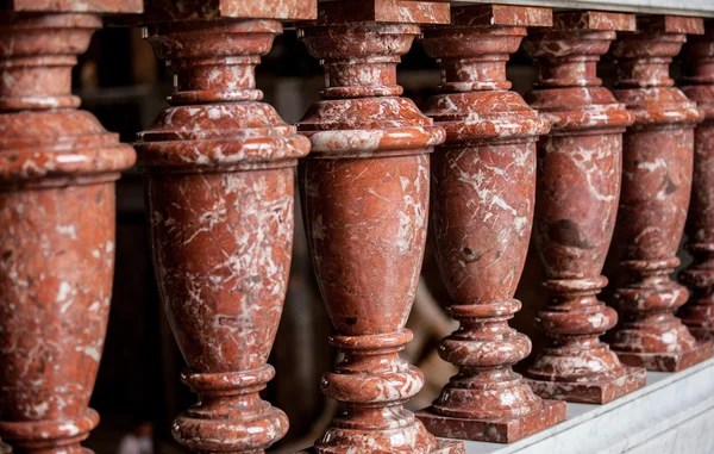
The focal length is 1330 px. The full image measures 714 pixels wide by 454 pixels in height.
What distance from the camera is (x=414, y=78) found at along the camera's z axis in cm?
587

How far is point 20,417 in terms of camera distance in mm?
1777

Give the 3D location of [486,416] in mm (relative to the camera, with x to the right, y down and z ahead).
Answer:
(248, 363, 2553)

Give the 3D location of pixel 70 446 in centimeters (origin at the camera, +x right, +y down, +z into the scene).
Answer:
(-39, 30, 181)

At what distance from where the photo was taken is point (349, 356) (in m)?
2.28

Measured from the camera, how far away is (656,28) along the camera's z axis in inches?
120

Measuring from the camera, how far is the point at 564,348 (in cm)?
292

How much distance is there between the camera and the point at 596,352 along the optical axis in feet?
9.54

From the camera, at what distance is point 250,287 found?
198 cm

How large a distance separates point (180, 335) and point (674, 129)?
4.94 ft

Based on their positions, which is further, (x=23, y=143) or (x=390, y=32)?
(x=390, y=32)

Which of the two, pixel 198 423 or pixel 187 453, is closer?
pixel 198 423

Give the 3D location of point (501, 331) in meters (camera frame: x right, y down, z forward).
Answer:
(0.28, 0.20, 2.56)

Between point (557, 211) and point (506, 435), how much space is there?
521 millimetres

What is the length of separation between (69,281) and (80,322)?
0.21ft

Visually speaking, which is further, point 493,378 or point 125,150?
point 493,378

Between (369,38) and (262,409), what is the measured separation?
63 cm

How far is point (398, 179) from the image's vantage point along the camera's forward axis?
2172 mm

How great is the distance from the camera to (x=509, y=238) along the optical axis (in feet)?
8.16

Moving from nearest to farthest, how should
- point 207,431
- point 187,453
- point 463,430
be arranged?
point 207,431 < point 463,430 < point 187,453

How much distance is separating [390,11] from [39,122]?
688 millimetres

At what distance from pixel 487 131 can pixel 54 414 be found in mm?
995

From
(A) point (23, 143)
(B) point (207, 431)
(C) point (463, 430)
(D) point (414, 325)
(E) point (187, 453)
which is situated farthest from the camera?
(E) point (187, 453)
